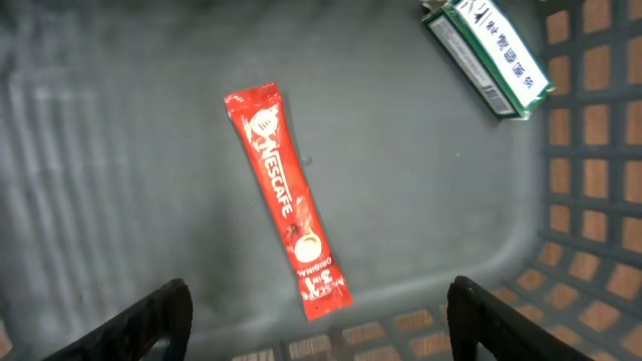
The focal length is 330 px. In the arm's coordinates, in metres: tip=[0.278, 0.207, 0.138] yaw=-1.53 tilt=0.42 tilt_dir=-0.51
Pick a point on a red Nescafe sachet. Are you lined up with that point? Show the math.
Red Nescafe sachet: pixel (289, 201)
Spot straight below the gripper: (278, 214)
Offset right in the image ≈ 0.007 m
Offset up in the image ≈ 0.009 m
Image right, in the arm's axes = (cos(yaw), sin(yaw)) = (cos(-1.53), sin(-1.53)) = (0.041, -0.999)
Image up, in the arm's axes = (-sin(yaw), cos(yaw)) = (0.999, 0.041)
Move = offset right · image right + offset up · image up = 0.007 · (0.041, -0.999) + 0.009 · (0.999, 0.041) = (0.009, -0.007) m
Goal = tip + move = (0.278, 0.207) + (0.009, -0.007) = (0.287, 0.200) m
Distance to move = √(0.009² + (-0.007)²) = 0.011 m
Lined up (within 0.02 m)? 0.011 < 0.02, so yes
